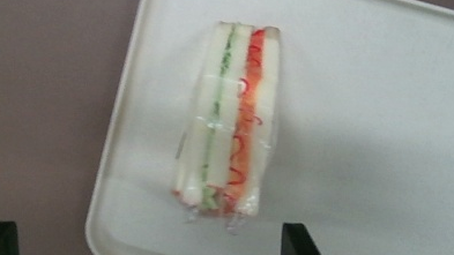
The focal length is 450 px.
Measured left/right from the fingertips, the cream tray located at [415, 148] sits seven inches to the right.
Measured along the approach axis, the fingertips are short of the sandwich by five inches.
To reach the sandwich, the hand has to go right.
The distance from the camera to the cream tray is thirteen inches.
